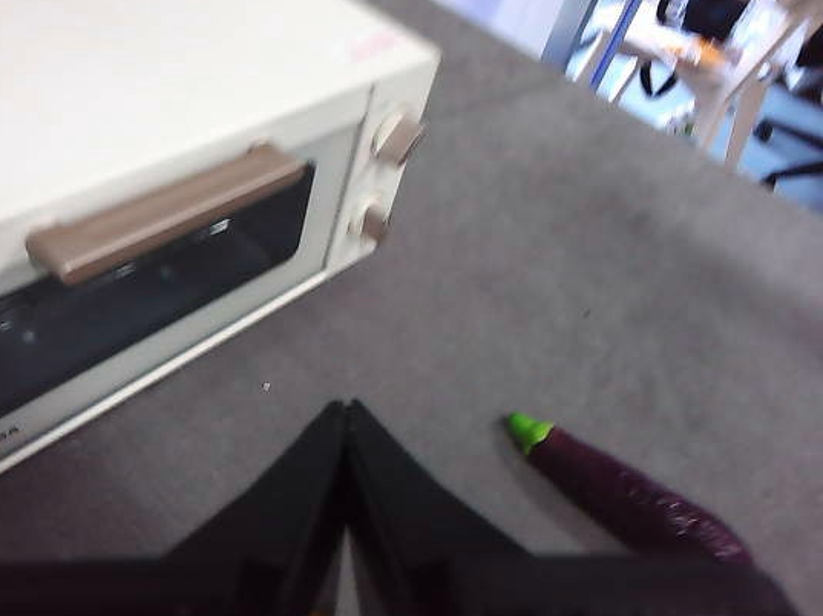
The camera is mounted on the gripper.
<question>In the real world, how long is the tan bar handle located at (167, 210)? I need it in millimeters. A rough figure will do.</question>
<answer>135</answer>
